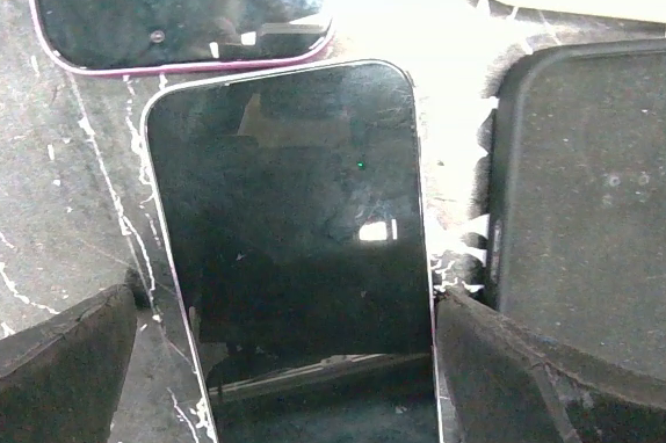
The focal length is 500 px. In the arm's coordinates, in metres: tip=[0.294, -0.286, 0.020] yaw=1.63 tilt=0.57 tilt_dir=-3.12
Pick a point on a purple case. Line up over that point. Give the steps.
Purple case: pixel (180, 9)
Spot straight below the gripper: (283, 299)
Gap right in the picture: about -0.024 m
Gap up in the picture: about 0.079 m
Picture right, in the arm's axes = (cos(yaw), sin(yaw)) = (cos(1.63), sin(1.63)) = (-0.059, 0.998)
Picture up, in the arm's axes = (-sin(yaw), cos(yaw)) = (-0.998, -0.059)
Move = gap right * picture right + gap up * picture up = -0.024 * (-0.059, 0.998) + 0.079 * (-0.998, -0.059) = (-0.077, -0.029) m
New position = tip + move = (0.294, -0.286) + (-0.077, -0.029) = (0.217, -0.315) m
Length of the move = sqrt((-0.077)^2 + (-0.029)^2) = 0.082 m
Lined up already (within 0.02 m)? 0.082 >= 0.02, so no
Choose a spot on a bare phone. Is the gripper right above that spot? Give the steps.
Bare phone: pixel (297, 282)
Spot straight below the gripper: (283, 299)
Gap right in the picture: about 0.003 m
Gap up in the picture: about 0.008 m
Picture right, in the arm's axes = (cos(yaw), sin(yaw)) = (cos(1.63), sin(1.63)) = (-0.059, 0.998)
Picture up, in the arm's axes = (-sin(yaw), cos(yaw)) = (-0.998, -0.059)
Move = gap right * picture right + gap up * picture up = 0.003 * (-0.059, 0.998) + 0.008 * (-0.998, -0.059) = (-0.008, 0.003) m
New position = tip + move = (0.294, -0.286) + (-0.008, 0.003) = (0.286, -0.283) m
Length of the move = sqrt((-0.008)^2 + 0.003^2) = 0.009 m
Lined up (within 0.02 m)? 0.009 < 0.02, so yes
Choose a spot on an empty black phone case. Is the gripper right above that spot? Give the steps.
Empty black phone case: pixel (632, 202)
Spot straight below the gripper: (283, 299)
Gap right in the picture: about 0.099 m
Gap up in the picture: about 0.030 m
Picture right, in the arm's axes = (cos(yaw), sin(yaw)) = (cos(1.63), sin(1.63)) = (-0.059, 0.998)
Picture up, in the arm's axes = (-sin(yaw), cos(yaw)) = (-0.998, -0.059)
Move = gap right * picture right + gap up * picture up = 0.099 * (-0.059, 0.998) + 0.030 * (-0.998, -0.059) = (-0.036, 0.097) m
New position = tip + move = (0.294, -0.286) + (-0.036, 0.097) = (0.258, -0.189) m
Length of the move = sqrt((-0.036)^2 + 0.097^2) = 0.103 m
Lined up (within 0.02 m)? 0.103 >= 0.02, so no
